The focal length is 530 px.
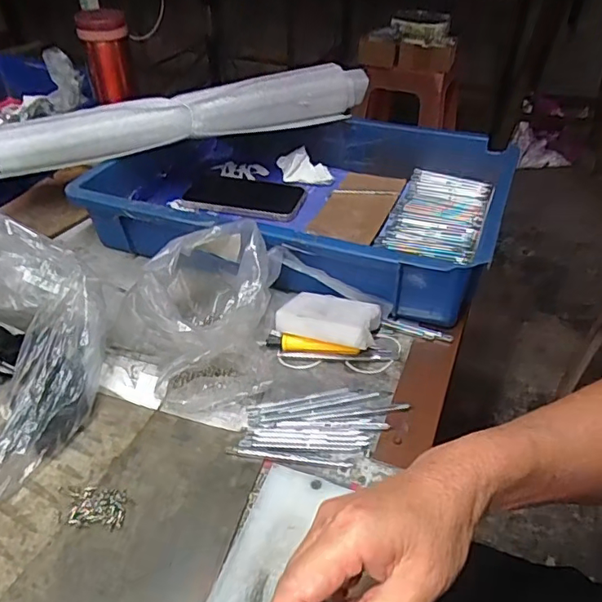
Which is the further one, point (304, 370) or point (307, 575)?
point (304, 370)

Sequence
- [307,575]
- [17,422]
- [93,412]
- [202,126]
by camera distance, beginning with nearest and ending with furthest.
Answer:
[307,575] < [17,422] < [93,412] < [202,126]

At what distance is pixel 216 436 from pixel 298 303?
0.449 ft

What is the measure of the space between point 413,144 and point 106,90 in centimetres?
39.6

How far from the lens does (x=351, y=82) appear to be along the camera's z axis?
0.638m

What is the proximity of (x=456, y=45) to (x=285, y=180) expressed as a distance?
40.69 inches

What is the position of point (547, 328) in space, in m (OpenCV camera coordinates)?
(0.625, 0.070, 1.348)

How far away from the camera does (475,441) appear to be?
286 millimetres

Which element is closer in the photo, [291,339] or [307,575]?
[307,575]

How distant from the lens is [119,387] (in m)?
0.443

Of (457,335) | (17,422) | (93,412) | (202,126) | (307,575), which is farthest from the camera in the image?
(202,126)

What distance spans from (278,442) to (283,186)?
374 mm

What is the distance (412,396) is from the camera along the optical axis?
1.552 feet

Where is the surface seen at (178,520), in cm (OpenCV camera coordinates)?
(-8.2, 14.7, 35.1)

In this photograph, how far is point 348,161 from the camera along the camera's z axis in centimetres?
68.7

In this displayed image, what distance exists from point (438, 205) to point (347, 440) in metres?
0.336

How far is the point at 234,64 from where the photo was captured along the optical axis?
2126 millimetres

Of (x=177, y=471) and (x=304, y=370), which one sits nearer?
(x=177, y=471)

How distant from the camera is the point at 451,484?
0.257 metres

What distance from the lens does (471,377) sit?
4.090ft

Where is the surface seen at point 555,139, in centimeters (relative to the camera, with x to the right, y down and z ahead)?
(88.4, -55.8, 186.5)

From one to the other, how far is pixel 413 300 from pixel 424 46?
1225mm

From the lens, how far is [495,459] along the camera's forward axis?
27.5 centimetres
